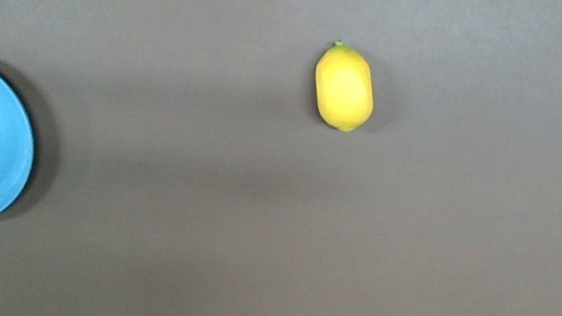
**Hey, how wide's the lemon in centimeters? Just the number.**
5.4

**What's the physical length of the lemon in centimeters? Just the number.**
9.1

